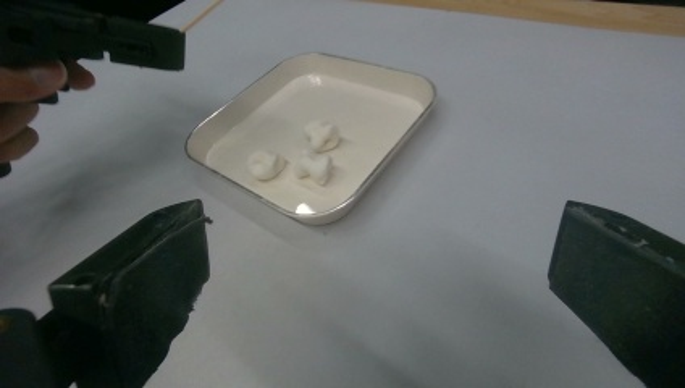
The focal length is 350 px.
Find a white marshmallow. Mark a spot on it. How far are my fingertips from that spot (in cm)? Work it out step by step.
Where the fingertips would meet: at (369, 214), depth ≈ 11.2 cm
White marshmallow: at (265, 160), depth ≈ 24.0 cm
Forward = object depth - fingertip depth = 24.0 - 11.2 = 12.8 cm
Right of the fingertips ≈ -6.1 cm
Down from the fingertips ≈ -2.9 cm
Straight-line distance = sqrt(forward^2 + right^2 + down^2) = sqrt(12.8^2 + (-6.1)^2 + (-2.9)^2) = 14.5 cm
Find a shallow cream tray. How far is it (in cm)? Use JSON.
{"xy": [374, 99], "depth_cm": 28.3}
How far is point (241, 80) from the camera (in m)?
0.34
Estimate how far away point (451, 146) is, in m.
0.24
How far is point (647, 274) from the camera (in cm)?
6.4
